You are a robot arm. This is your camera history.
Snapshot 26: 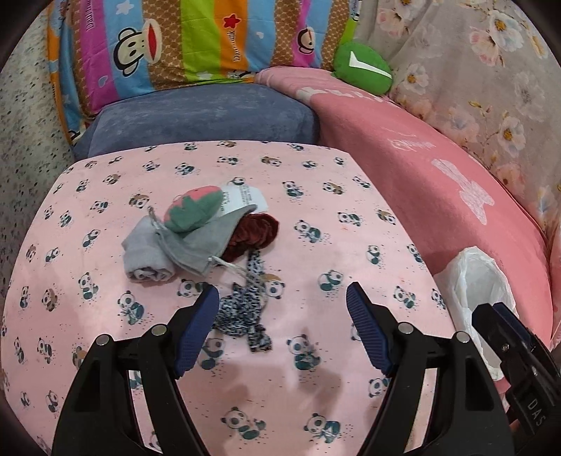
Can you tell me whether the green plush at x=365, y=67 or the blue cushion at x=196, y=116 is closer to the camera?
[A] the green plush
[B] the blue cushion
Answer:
[B]
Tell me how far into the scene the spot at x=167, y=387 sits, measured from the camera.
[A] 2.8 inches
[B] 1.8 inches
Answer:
[B]
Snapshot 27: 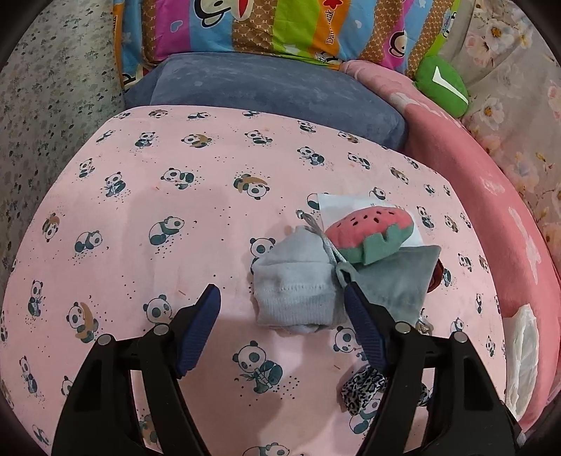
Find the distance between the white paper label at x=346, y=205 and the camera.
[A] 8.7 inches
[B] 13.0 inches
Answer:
[A]
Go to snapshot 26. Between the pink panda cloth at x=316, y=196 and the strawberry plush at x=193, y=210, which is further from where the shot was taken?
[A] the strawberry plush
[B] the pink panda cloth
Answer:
[B]
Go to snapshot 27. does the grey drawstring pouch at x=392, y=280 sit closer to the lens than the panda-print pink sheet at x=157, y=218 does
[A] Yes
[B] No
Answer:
[A]
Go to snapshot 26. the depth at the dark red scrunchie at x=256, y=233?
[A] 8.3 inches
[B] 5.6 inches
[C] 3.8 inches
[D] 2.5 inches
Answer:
[A]
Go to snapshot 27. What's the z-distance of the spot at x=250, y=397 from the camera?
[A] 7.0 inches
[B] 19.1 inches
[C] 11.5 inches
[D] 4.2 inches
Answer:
[D]
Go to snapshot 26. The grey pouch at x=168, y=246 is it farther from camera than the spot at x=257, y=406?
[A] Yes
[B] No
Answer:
[A]
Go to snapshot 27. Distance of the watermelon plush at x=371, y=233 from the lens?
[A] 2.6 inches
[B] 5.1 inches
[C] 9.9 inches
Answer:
[B]
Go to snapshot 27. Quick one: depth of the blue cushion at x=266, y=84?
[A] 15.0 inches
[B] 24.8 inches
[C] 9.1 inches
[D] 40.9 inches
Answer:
[A]
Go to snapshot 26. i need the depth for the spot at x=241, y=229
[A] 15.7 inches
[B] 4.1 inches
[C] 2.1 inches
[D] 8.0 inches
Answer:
[D]
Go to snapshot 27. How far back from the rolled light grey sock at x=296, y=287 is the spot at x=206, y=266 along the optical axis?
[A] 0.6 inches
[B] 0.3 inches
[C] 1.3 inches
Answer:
[C]
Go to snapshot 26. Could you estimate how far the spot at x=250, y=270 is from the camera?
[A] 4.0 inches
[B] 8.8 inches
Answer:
[B]
